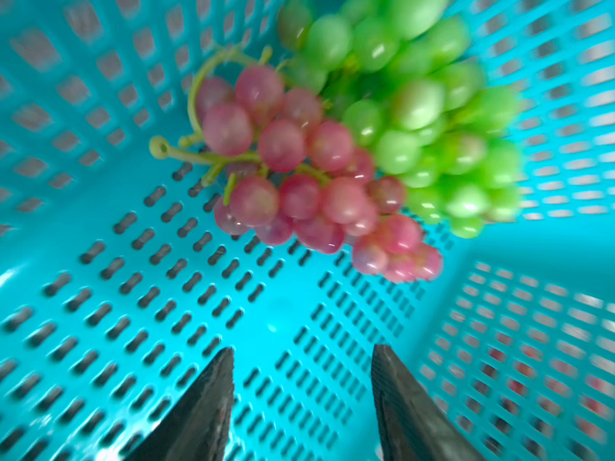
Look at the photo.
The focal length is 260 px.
Input: I'd like the distance from the camera to the surface at x=155, y=218. Answer in centimeters. Just the number.
Output: 10.8
Input: camera to the surface at x=93, y=59 distance pls
Answer in centimeters. Just the number.
Output: 7.2
Input: Looking at this photo, what's the depth of the surface at x=439, y=286? Answer in centimeters. Just the number.
Output: 20.3
